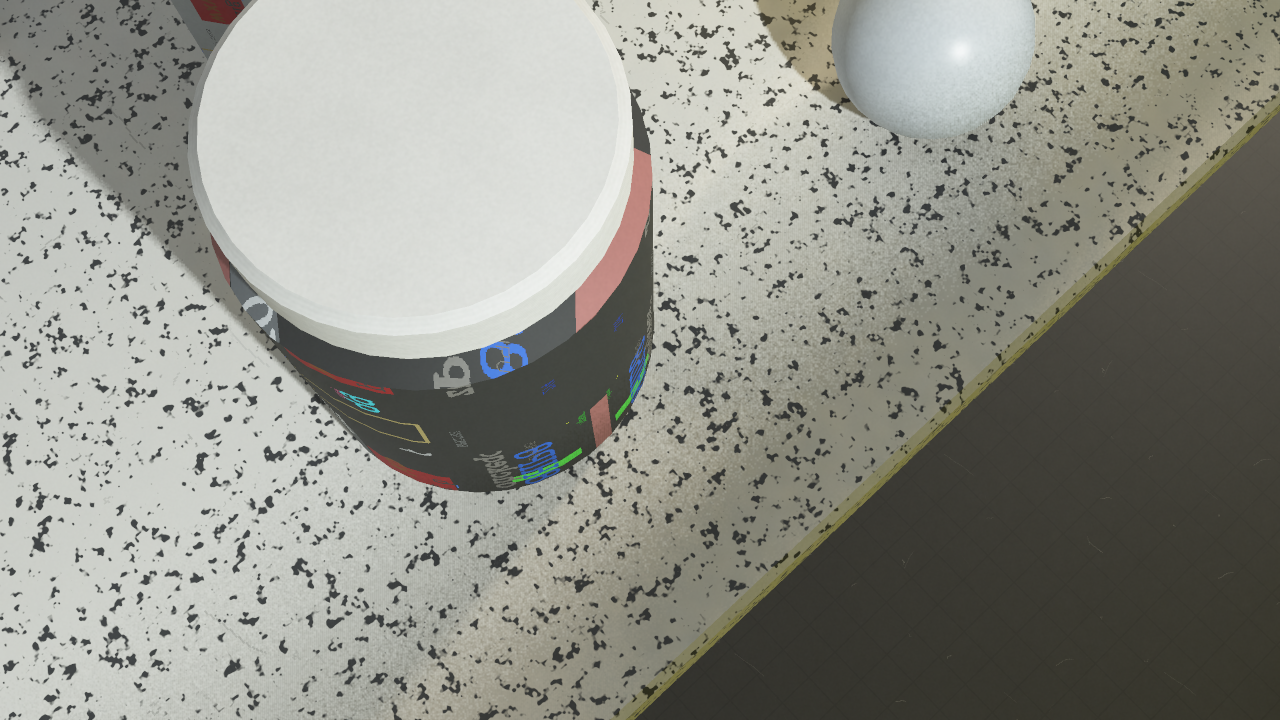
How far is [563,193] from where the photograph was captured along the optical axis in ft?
0.655

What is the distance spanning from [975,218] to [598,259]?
0.129 m

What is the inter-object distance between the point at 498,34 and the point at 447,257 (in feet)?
0.119

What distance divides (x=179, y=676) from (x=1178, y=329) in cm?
84.3

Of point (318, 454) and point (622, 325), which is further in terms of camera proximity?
point (318, 454)

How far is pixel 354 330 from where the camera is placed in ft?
0.643

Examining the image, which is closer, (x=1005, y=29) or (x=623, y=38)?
(x=1005, y=29)

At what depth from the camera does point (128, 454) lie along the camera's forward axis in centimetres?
29.4

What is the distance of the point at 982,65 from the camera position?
27.9cm

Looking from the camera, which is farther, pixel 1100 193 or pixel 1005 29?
pixel 1100 193

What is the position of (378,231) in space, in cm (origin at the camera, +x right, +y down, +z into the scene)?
(-3.7, -1.8, 19.8)

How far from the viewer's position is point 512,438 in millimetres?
248

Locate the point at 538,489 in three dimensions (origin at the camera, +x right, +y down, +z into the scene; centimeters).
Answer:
(-2.1, 2.7, 29.1)

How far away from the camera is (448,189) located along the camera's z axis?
7.88 inches

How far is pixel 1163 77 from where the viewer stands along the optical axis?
1.042ft

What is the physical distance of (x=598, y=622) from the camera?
283 mm

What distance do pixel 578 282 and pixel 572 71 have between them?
0.031 m
